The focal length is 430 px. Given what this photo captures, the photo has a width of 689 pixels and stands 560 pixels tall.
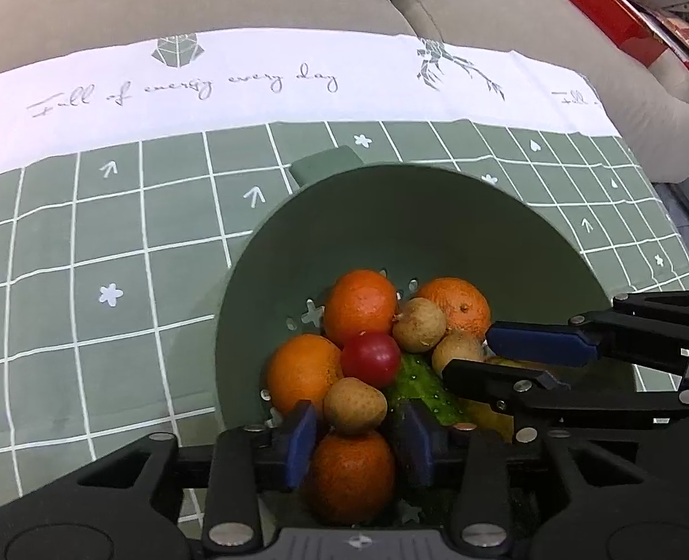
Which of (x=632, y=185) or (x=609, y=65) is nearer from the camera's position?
(x=632, y=185)

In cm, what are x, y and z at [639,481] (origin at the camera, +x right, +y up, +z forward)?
(5.8, -3.9, 6.3)

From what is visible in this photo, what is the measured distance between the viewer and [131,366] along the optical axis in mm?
201

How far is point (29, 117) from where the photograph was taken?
26.4 centimetres

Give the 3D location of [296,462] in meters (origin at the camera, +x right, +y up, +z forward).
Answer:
(-0.012, -0.046, 0.101)

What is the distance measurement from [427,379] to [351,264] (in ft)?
0.259

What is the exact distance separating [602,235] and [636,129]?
0.576 metres

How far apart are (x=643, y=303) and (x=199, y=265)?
9.09 inches

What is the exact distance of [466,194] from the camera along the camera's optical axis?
0.215 m

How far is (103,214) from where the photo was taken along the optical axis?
23.8cm

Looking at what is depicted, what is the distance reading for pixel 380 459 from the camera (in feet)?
0.557

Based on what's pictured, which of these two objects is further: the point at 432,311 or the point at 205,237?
the point at 205,237

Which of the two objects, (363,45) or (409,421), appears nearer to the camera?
(409,421)

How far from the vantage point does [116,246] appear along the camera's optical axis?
23.0 centimetres

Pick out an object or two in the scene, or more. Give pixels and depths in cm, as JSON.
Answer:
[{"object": "orange", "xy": [352, 476], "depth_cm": 16.3}, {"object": "green colander", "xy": [415, 222], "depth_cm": 22.9}, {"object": "small brown longan", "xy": [356, 405], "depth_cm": 17.1}]

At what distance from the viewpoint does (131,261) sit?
0.228m

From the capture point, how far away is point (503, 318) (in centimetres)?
24.3

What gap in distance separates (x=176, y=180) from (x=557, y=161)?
34.9cm
